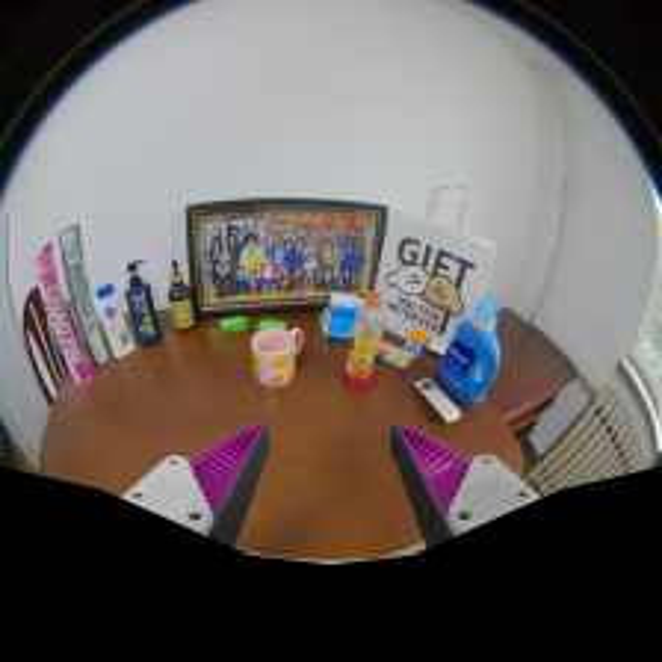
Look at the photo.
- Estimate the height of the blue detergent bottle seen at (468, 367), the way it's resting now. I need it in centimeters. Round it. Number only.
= 22
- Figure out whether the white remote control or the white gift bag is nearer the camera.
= white remote control
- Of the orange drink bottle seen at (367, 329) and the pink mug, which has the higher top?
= orange drink bottle
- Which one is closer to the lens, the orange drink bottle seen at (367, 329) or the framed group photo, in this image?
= orange drink bottle
